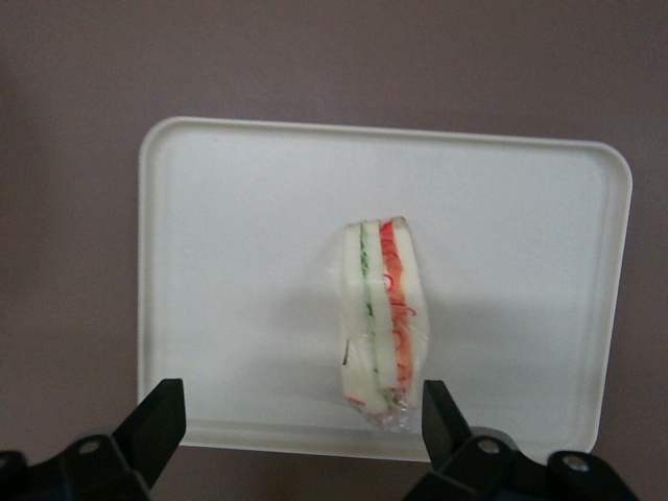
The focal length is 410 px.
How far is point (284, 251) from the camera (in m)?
0.325
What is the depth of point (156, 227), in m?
0.324
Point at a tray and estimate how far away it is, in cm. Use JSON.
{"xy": [230, 261], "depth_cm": 32.7}
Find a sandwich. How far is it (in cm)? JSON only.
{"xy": [381, 318], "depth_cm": 27.7}
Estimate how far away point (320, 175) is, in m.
0.317
